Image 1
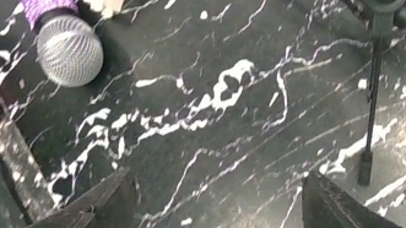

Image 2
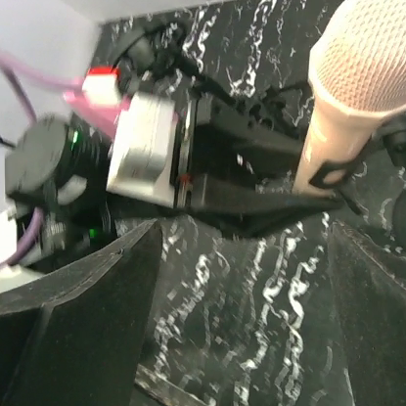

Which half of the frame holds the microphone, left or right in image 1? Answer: left
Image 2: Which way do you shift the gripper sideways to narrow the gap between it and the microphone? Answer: right
